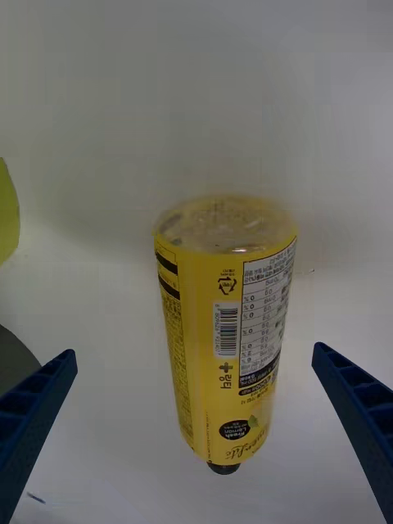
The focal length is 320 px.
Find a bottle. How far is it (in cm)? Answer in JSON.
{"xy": [225, 281], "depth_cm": 12.1}
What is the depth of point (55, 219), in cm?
21.6
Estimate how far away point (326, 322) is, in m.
0.19
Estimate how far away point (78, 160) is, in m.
0.19
